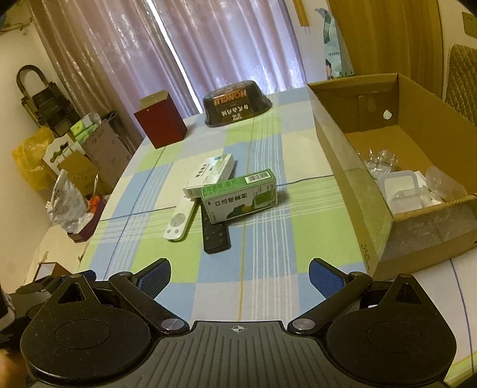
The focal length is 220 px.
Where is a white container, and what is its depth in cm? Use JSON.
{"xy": [404, 194], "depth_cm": 23.5}
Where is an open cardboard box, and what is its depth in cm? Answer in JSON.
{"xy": [352, 179], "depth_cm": 23.7}
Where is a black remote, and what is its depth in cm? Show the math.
Position in the image: (215, 234)
Opposite edges: (202, 229), (228, 227)
Span in the image = sqrt((228 - 202)^2 + (229 - 227)^2) = 26 px
Physical span: about 4.3 cm
Depth = focal length * physical span / span in the image = 220 * 4.3 / 26 = 36.4 cm
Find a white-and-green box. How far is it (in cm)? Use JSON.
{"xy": [212, 175], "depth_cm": 41.1}
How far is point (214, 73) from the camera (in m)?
1.373
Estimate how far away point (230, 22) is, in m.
1.083
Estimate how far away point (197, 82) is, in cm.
141.5
